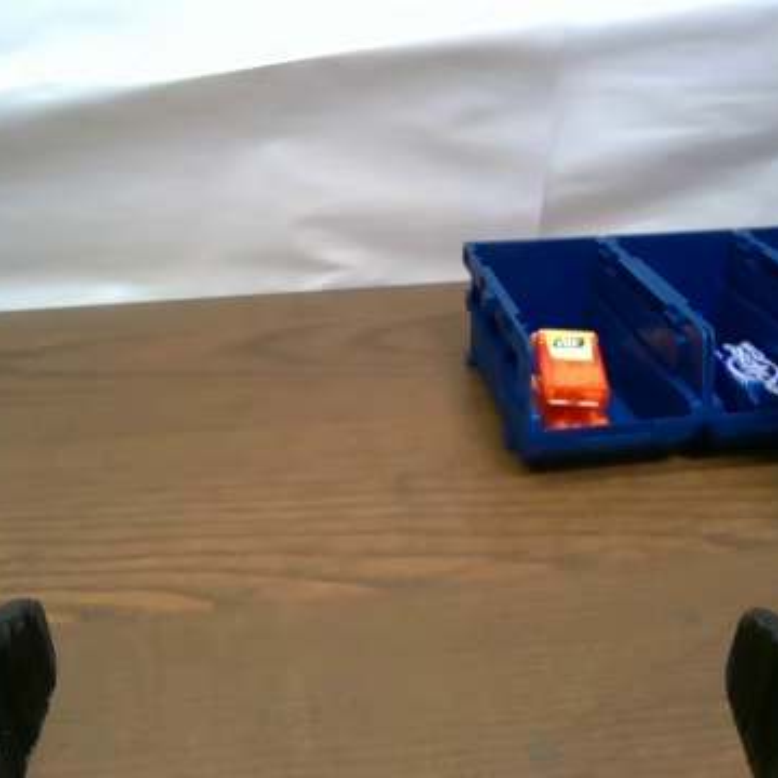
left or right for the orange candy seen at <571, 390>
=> Right.
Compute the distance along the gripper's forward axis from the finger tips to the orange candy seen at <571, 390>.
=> About 295 mm.
